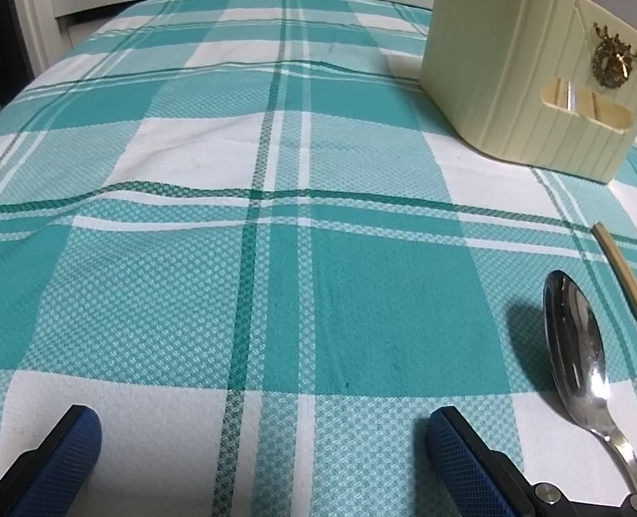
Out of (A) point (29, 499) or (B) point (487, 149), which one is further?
(B) point (487, 149)

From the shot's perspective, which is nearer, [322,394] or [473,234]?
[322,394]

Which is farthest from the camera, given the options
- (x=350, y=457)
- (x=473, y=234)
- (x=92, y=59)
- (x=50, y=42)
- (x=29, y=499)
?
(x=50, y=42)

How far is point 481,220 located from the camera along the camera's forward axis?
0.598ft

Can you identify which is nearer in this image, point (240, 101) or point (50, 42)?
point (240, 101)

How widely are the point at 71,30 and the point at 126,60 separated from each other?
1.357 ft

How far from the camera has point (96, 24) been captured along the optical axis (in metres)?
0.52

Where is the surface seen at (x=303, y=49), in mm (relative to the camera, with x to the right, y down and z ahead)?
(-7, -197, 325)

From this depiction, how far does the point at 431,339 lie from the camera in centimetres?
13.3

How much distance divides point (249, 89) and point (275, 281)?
6.72 inches

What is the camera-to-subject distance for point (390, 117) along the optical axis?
0.792 feet

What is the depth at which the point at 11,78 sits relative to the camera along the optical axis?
1.590 ft

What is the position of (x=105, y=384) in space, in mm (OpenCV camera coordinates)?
(-68, 40, 105)

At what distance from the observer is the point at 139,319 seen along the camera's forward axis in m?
0.12

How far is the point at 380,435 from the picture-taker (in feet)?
0.35

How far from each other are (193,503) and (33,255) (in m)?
0.12

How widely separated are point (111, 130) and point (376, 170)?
16.0 cm

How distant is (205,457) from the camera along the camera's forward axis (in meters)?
0.10

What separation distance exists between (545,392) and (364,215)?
107mm

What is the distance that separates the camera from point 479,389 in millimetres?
122

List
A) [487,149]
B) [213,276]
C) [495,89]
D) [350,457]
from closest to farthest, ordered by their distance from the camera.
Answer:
[350,457] → [213,276] → [495,89] → [487,149]

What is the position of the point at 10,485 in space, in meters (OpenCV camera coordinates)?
(-0.064, 0.047, 0.052)

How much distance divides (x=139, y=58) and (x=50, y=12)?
0.42 meters
